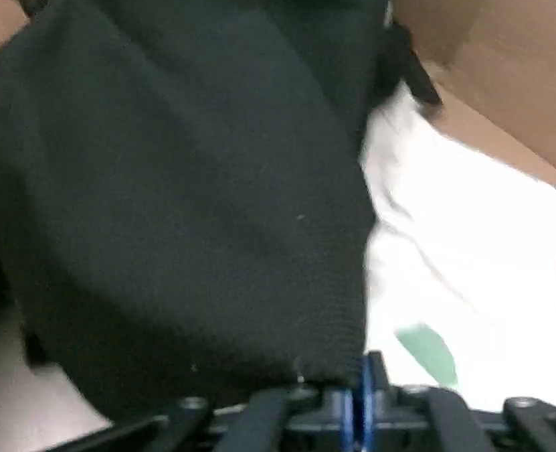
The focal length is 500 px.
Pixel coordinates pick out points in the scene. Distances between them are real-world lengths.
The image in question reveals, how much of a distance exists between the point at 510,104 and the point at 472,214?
0.223m

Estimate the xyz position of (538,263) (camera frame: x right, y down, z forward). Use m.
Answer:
(0.236, 0.033, 0.413)

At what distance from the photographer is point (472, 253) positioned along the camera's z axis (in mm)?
400

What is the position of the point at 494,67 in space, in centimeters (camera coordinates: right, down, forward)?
(26.4, -20.2, 56.3)

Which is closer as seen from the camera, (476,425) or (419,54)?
(476,425)

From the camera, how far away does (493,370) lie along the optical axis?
12.79 inches

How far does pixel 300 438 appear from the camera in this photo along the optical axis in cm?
9.6

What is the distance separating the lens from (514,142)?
578mm

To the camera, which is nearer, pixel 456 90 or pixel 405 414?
pixel 405 414

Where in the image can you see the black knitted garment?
(181, 152)

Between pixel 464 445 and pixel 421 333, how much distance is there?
0.903 ft

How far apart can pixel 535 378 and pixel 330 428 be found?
300 mm

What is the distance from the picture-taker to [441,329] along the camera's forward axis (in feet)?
1.120

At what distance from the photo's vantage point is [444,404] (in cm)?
9.2

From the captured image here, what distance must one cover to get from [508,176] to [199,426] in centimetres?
49.4

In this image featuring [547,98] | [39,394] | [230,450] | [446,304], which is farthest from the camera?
[547,98]

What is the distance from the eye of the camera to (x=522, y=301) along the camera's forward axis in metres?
0.375

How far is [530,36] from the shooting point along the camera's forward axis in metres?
0.517
